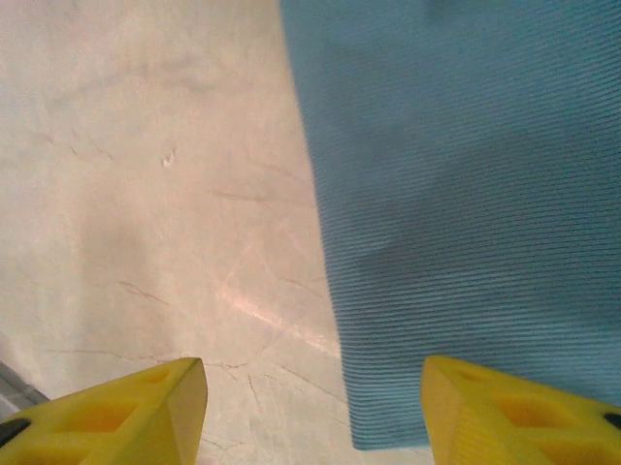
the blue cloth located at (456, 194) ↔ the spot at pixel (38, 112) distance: 24 cm
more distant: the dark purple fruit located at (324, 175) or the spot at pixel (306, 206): not visible
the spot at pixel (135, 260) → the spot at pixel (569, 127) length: 19 cm
